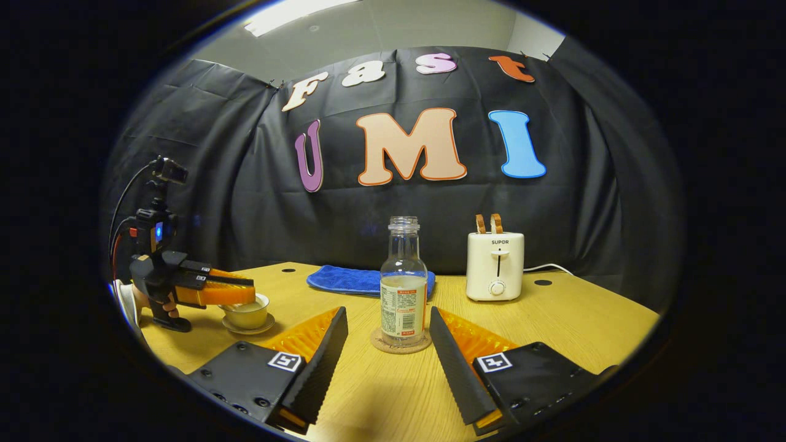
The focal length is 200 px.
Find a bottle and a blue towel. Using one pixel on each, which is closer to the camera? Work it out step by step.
Bottle: pixel (402, 272), depth: about 22.3 cm
Blue towel: pixel (336, 280), depth: about 50.8 cm
Comparison: 22.3 < 50.8
Answer: bottle
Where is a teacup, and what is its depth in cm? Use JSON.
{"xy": [247, 315], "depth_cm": 19.7}
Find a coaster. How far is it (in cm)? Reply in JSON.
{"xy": [400, 350], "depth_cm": 21.2}
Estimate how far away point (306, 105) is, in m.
0.798
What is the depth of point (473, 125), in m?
0.545
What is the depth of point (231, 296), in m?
0.194
